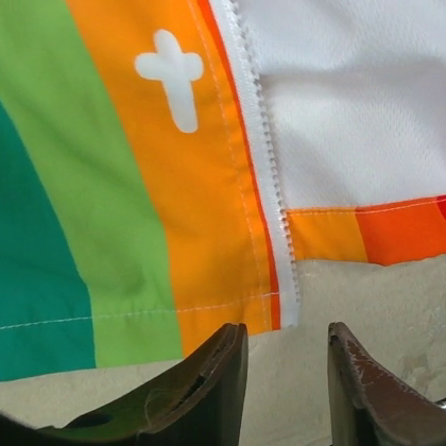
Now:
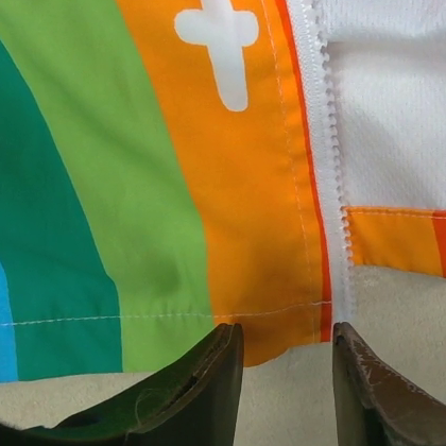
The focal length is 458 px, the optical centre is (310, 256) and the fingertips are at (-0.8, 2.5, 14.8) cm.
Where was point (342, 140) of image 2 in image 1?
[277, 154]
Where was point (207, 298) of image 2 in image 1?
[170, 295]
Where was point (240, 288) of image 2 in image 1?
[199, 284]
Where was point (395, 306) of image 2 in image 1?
[334, 294]
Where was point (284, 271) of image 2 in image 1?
[235, 267]
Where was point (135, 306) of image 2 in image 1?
[106, 306]
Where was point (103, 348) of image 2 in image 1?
[77, 347]
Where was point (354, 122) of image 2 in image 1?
[286, 138]
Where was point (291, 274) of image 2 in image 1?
[242, 269]
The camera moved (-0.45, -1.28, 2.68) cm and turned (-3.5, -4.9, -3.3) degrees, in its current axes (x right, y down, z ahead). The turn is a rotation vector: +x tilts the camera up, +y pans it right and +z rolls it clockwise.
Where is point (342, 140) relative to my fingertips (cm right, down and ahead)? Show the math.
Match in image 1: (277, 154)
Lens distortion: small
With the camera's turn undone = (277, 154) rotated by (3.5, 4.9, 3.3) degrees = (323, 124)
Disparity in x = 323 - 342 = -19 px
Pixels from centre = 323 - 310 = 13 px
Depth = (focal length * move right - pixels from centre * move ahead) / disparity = (458 * (-0.45) - 13 * 2.68) / (-19) = (-206.1 - 34.84) / (-19) = -240.94 / (-19) = 12.7 cm
Right of the camera = (x - centre x) * depth / focal length = (342 - 310) * 12.7 / 458 = 0.9 cm
Down from the camera = (y - centre y) * depth / focal length = (140 - 256) * 12.7 / 458 = -3.2 cm
From the fingertips = (right, down, depth) - fingertips = (0.9, -3.2, 12.7) - (-0.8, 2.5, 14.8) = (1.7, -5.7, -2.1) cm
Between the fingers? no
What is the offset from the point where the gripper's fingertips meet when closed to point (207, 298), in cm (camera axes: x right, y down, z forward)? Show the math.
Match in image 1: (170, 295)
Lens distortion: small
With the camera's turn undone = (170, 295) rotated by (3.5, 4.9, 3.3) degrees = (211, 260)
Disparity in y = 260 - 298 = -38 px
Pixels from centre = 260 - 256 = 4 px
Depth = (focal length * move down - pixels from centre * move ahead) / disparity = (458 * (-1.28) - 4 * 2.68) / (-38) = (-586.24 - 10.72) / (-38) = -596.96 / (-38) = 15.7 cm
Right of the camera = (x - centre x) * depth / focal length = (207 - 310) * 15.7 / 458 = -3.5 cm
Down from the camera = (y - centre y) * depth / focal length = (298 - 256) * 15.7 / 458 = 1.4 cm
From the fingertips = (right, down, depth) - fingertips = (-3.5, 1.4, 15.7) - (-0.8, 2.5, 14.8) = (-2.7, -1.1, 0.9) cm
Between the fingers? maybe
